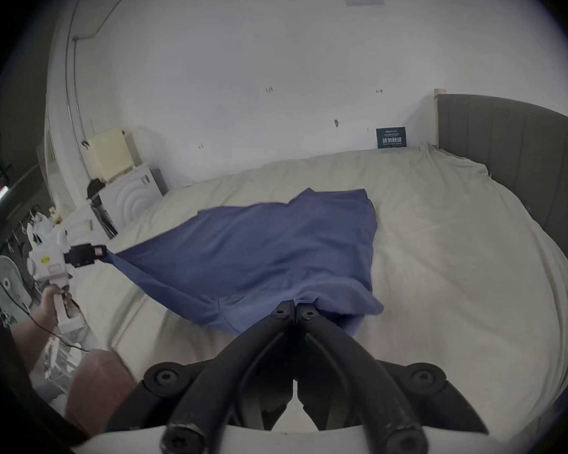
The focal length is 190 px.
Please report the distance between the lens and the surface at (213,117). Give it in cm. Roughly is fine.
Approximately 107 centimeters.
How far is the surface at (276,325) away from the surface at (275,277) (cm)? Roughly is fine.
Roughly 24 centimeters in a straight line.
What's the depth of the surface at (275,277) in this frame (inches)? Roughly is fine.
Somewhere near 12 inches.
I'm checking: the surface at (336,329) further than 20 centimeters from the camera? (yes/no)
no
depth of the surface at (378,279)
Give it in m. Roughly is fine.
Looks like 0.28 meters.
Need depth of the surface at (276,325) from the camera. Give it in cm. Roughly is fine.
Maybe 8 centimeters.
